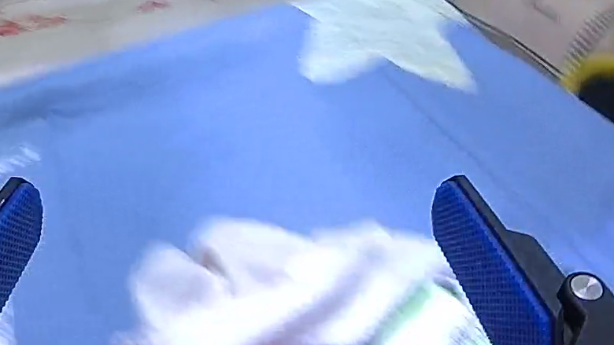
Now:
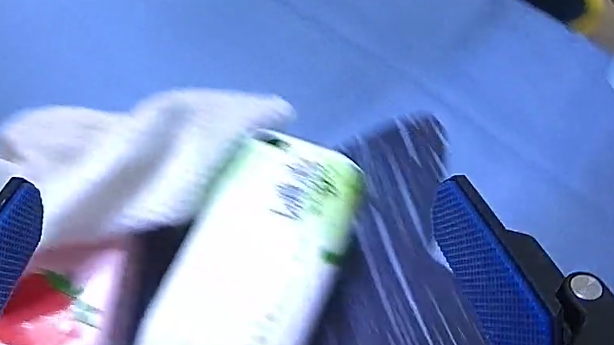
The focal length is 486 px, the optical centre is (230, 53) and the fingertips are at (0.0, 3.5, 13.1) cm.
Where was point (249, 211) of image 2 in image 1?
out of view
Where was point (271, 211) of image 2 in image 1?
out of view
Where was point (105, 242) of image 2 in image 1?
out of view
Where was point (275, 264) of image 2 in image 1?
out of view
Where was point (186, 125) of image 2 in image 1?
[378, 265]
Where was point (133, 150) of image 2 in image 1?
[333, 284]
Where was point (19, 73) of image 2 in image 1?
[203, 173]
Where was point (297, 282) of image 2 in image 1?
out of view
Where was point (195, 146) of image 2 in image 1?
[382, 285]
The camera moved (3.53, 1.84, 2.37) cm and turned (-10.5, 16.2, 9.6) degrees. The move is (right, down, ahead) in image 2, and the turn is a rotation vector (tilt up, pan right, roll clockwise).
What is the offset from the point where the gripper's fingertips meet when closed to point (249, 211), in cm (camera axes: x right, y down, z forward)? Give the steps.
Match in image 1: out of view, so can't triangulate
Estimated depth ≈ 15.2 cm
Right of the camera ≈ 0.6 cm
Down from the camera ≈ 5.1 cm
From the fingertips = (right, down, depth) − fingertips = (0.6, 5.1, 15.2) − (0.0, 3.5, 13.1) = (0.6, 1.6, 2.1) cm
Between the fingers? no
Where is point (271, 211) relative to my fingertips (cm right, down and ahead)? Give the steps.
Match in image 1: out of view, so can't triangulate
Estimated depth ≈ 15.2 cm
Right of the camera ≈ 1.3 cm
Down from the camera ≈ 5.1 cm
From the fingertips = (right, down, depth) − fingertips = (1.3, 5.1, 15.2) − (0.0, 3.5, 13.1) = (1.3, 1.6, 2.1) cm
Between the fingers? no
